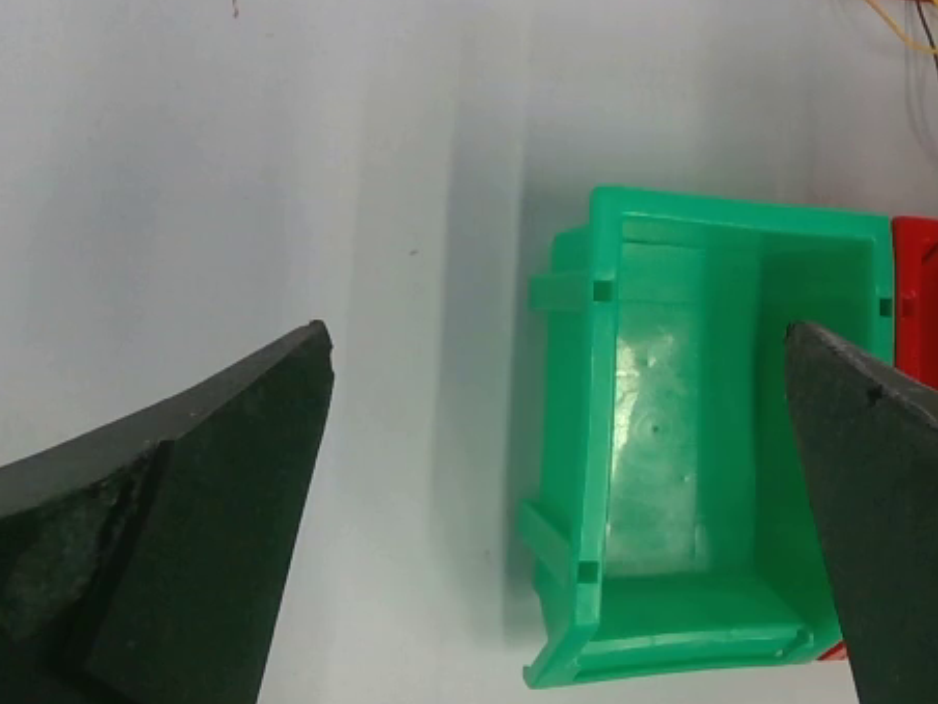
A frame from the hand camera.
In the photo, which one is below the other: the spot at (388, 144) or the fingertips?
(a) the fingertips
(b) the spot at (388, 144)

a

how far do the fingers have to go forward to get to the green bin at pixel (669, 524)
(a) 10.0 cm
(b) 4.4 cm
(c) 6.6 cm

b

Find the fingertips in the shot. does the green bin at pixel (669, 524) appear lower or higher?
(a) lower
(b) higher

a

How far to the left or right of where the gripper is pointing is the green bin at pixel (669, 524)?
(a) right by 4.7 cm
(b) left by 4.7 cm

a

